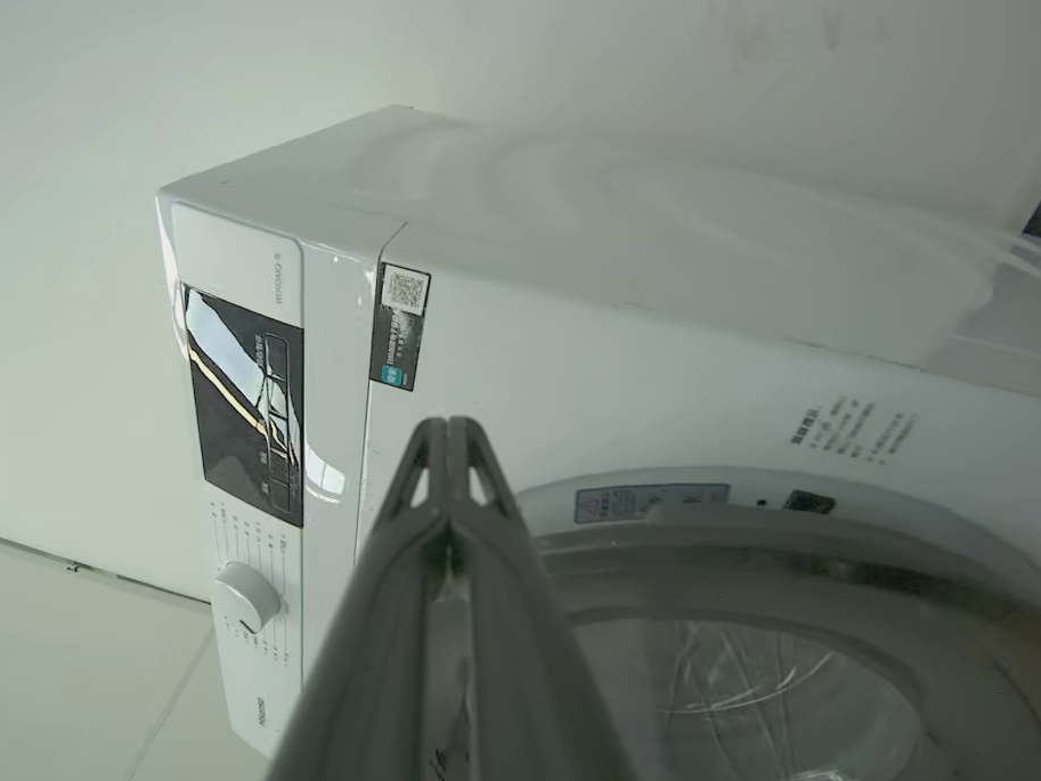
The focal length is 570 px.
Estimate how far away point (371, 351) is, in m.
0.30
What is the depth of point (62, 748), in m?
1.50
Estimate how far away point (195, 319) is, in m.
0.33
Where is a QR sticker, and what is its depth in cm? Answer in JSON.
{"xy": [400, 328], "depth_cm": 29.0}
